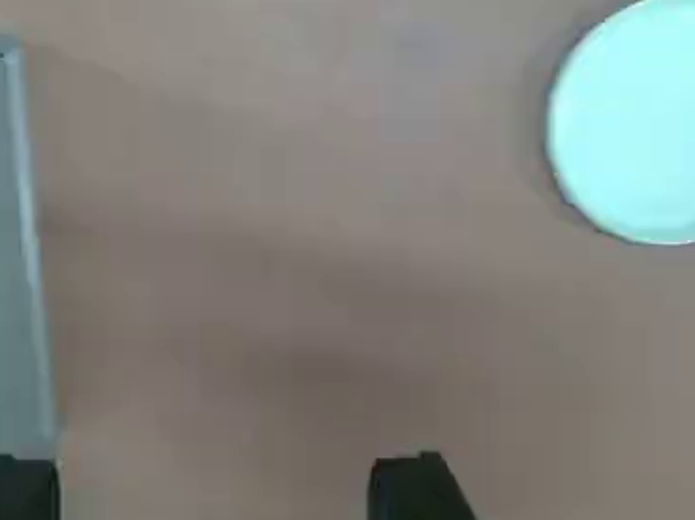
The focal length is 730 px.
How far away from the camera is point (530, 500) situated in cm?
63.8

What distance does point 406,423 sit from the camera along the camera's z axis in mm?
622

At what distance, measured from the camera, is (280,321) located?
1.979 feet

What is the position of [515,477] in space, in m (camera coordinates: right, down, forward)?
(0.139, 0.183, 0.634)

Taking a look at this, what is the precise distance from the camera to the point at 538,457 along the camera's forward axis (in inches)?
24.83

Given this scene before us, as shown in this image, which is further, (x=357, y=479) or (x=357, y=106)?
(x=357, y=479)

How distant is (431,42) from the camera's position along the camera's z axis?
563 mm

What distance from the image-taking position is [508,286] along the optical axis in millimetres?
601

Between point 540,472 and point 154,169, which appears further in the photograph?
point 540,472

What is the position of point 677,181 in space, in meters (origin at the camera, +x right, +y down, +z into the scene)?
(0.251, -0.061, 0.585)

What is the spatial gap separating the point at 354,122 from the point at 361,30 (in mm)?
70

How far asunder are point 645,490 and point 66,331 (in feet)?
1.655

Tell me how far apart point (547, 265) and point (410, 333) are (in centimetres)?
12.1

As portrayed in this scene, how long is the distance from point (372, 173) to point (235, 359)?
192 mm

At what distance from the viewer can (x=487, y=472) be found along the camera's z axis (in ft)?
2.075

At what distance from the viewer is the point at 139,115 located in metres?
0.567

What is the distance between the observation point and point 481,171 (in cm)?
58.3

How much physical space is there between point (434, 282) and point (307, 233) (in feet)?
0.362

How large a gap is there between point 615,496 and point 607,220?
0.236 m

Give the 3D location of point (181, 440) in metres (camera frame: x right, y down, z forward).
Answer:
(-0.145, 0.157, 0.622)

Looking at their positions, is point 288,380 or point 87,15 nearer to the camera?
point 87,15
